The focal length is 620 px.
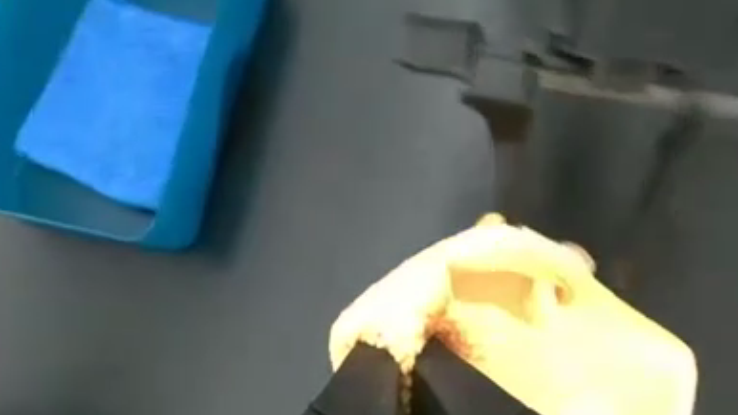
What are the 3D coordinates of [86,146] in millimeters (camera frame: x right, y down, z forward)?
(-213, -46, 461)

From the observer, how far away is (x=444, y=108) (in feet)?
1.440

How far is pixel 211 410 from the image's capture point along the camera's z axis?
15.88 inches

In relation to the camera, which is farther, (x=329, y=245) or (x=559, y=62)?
(x=329, y=245)

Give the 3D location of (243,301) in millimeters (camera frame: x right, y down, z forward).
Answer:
(-87, 65, 422)

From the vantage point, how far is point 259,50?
1.577 feet

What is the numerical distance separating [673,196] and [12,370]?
47.4 centimetres

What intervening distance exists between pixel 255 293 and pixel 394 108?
6.41 inches

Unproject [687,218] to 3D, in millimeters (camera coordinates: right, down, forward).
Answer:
(195, 8, 388)

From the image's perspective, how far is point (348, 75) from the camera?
46.0 centimetres

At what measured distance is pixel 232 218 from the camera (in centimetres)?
44.3

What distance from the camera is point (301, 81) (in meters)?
0.466

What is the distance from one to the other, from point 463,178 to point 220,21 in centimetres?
19.2

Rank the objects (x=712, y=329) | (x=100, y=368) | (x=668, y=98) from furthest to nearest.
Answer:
(x=100, y=368), (x=712, y=329), (x=668, y=98)

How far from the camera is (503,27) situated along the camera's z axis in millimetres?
449

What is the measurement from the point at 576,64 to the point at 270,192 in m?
0.247

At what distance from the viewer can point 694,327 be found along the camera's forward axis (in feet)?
1.207

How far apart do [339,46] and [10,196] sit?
0.925 ft

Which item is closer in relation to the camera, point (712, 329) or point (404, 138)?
point (712, 329)

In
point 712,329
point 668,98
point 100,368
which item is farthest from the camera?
point 100,368

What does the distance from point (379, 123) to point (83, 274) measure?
0.246 metres

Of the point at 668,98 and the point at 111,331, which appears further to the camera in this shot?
the point at 111,331

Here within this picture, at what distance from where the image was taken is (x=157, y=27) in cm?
48.4
